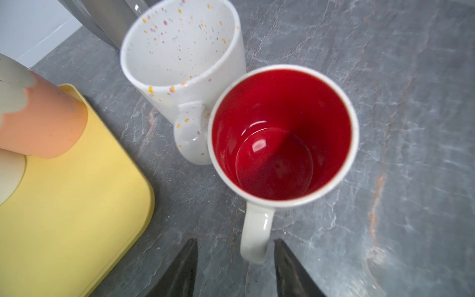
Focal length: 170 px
**Which direction should the handle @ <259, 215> be pushed, away from the camera or toward the camera, so it ends up the same distance from the lens as the cream-lined mug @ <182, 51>?**
away from the camera

**Should the operator aim the camera further left or right to frame the yellow tray @ <76, 211> in the middle?**
left

**Does nudging the cream-lined mug on its left side, as the camera sees it, move it farther or closer, relative to the handle?**
closer

**If the cream-lined mug and the handle were packed in a box in reverse order from how the photo shows them, which side would the cream-lined mug be on, left or right?**
right

